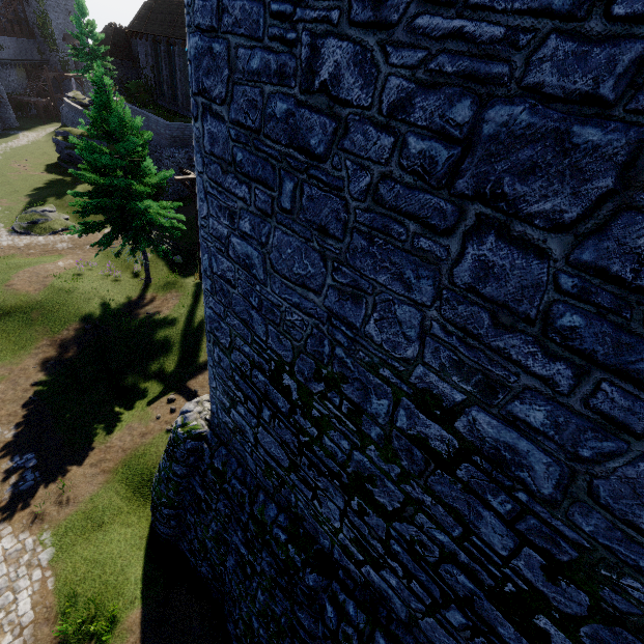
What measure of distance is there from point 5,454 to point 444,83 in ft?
56.1

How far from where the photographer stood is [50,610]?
8665mm

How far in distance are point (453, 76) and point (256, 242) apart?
2.63 m

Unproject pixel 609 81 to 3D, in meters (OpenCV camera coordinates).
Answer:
(1.36, -1.14, 1.59)

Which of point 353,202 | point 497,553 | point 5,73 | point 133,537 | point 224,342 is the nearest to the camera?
point 353,202

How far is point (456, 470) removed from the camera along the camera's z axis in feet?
9.99

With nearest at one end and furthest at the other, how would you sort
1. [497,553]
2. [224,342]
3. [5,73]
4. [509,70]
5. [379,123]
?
[509,70] < [379,123] < [497,553] < [224,342] < [5,73]

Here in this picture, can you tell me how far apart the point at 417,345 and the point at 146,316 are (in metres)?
19.0

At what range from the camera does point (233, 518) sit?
7.55 metres

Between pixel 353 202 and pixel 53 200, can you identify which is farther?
pixel 53 200

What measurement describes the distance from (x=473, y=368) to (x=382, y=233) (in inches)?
51.0

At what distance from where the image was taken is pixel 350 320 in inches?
133

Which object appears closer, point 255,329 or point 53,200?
point 255,329

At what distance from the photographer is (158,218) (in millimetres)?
18184

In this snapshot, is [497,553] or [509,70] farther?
[497,553]

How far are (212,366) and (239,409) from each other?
39.8 inches

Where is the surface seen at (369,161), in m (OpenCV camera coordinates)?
(0.37, -1.26, 2.61)

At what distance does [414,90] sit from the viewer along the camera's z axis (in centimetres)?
221

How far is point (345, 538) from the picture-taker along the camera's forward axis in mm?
5004

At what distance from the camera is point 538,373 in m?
2.26

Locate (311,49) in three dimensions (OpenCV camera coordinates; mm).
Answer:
(-84, -2168, 2639)

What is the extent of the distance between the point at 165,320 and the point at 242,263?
15.8 m

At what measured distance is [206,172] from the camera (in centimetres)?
431
